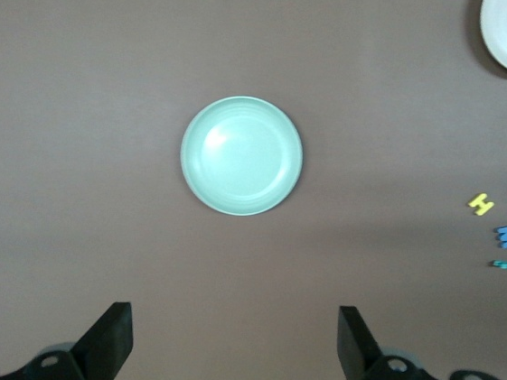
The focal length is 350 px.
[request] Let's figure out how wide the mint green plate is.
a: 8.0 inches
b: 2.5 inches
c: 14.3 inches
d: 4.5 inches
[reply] a
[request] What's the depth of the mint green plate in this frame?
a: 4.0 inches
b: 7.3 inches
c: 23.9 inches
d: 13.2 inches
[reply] c
